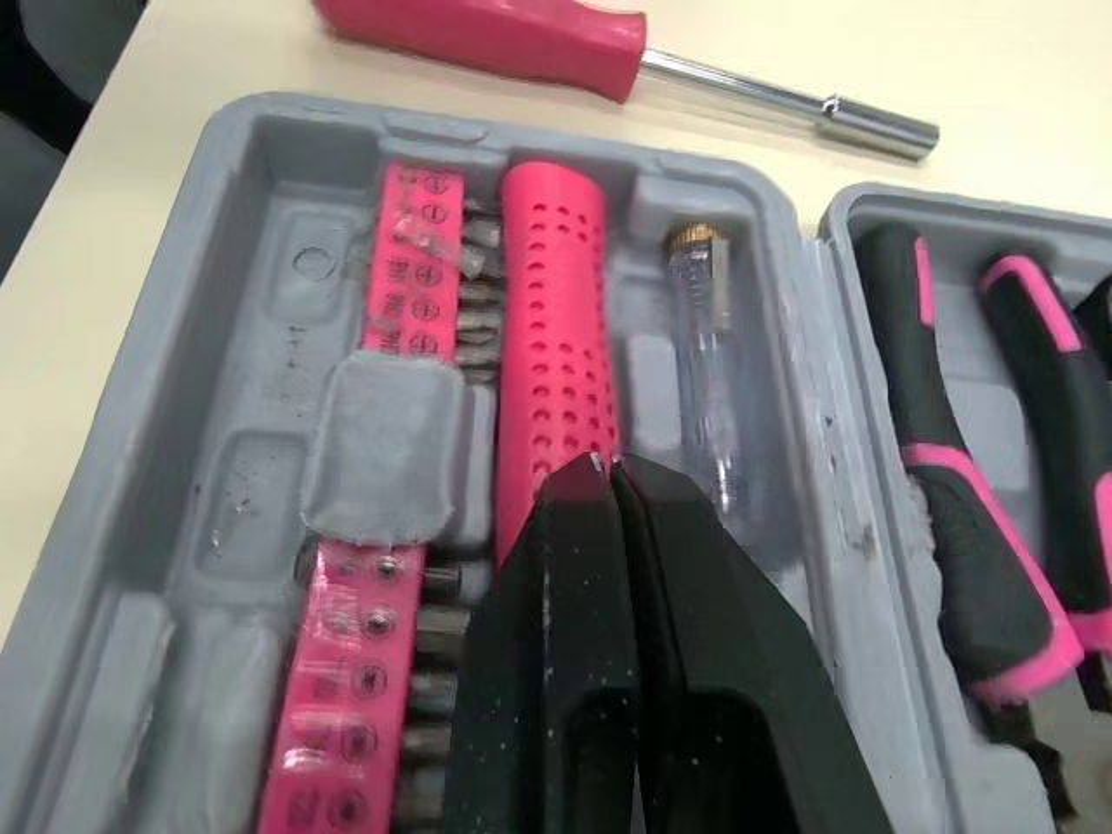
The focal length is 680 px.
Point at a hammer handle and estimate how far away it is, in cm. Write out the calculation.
Pixel: (551, 330)
Opposite edges: (500, 362), (613, 365)
Size in pixels = sqrt((613 - 500)^2 + (365 - 362)^2) = 113 px
Actual size ≈ 2.1 cm
Distance = focal length * actual size / size in pixels = 680 * 2.1 / 113 = 12.6 cm
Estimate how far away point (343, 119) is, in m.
0.133
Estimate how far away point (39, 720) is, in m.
0.079
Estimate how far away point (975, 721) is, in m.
0.107
